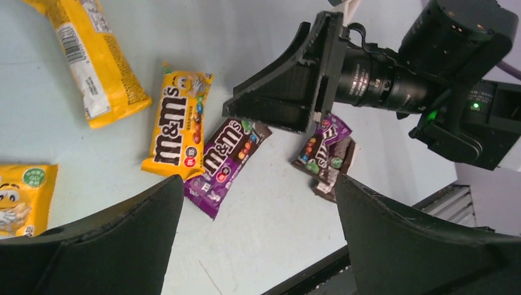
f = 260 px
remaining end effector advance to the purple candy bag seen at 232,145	12.4 centimeters
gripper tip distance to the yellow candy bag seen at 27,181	20.8 centimeters
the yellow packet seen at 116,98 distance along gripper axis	12.0 centimeters
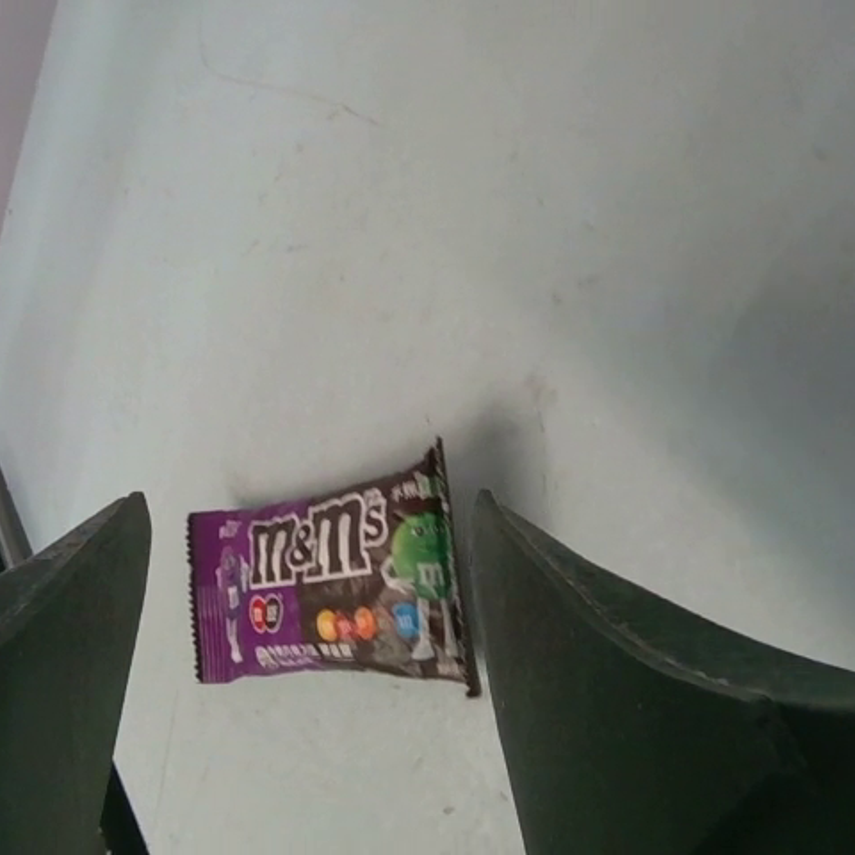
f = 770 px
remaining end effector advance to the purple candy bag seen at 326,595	2.2 centimeters
